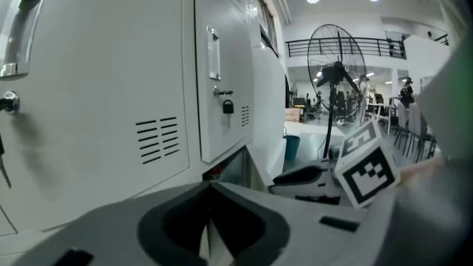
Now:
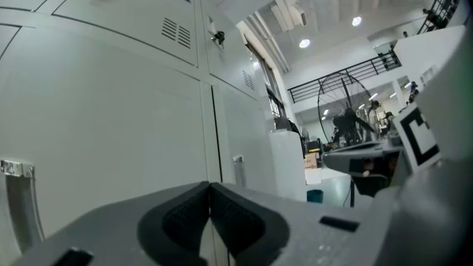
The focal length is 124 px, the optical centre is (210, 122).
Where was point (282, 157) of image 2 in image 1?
[262, 71]
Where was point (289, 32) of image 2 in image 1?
out of view
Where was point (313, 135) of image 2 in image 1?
[302, 93]
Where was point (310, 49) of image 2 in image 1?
[318, 6]
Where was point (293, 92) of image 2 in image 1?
[291, 46]
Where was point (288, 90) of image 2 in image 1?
[286, 43]
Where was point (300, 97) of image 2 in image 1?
[298, 52]
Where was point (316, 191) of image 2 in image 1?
[294, 136]
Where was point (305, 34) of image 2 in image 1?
out of view
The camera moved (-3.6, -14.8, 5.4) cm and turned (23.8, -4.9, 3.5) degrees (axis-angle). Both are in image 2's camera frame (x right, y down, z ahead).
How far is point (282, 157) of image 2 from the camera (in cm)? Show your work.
In image 1: (262, 71)
Lens distortion: too large to triangulate
Estimated depth ≈ 42.4 cm
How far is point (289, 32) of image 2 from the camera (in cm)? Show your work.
In image 1: out of view, so can't triangulate
Estimated depth ≈ 321.3 cm
